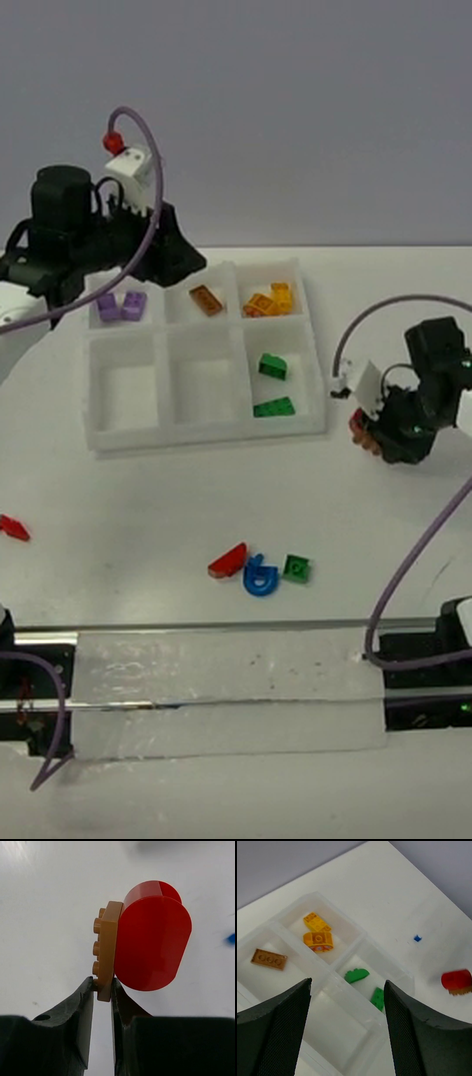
<question>what's the real distance the brown plate at (108, 938) to pixel (124, 877)</question>
<answer>11.6 cm</answer>
<question>Are the camera and pixel (198, 933) separated by more than 10 cm?</question>
<answer>yep</answer>
<question>What's the distance to pixel (149, 891) from the camera position?</question>
<answer>10.8 cm</answer>
